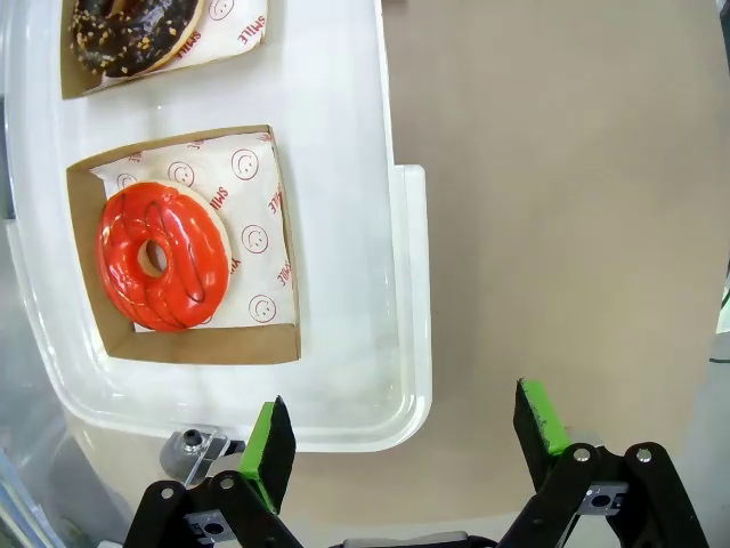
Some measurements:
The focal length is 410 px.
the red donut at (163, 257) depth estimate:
22.8 centimeters.
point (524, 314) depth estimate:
25.5 centimeters.
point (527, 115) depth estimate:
21.6 centimeters.
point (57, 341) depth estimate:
27.0 centimeters.
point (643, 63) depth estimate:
19.7 centimeters.
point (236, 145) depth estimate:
21.7 centimeters.
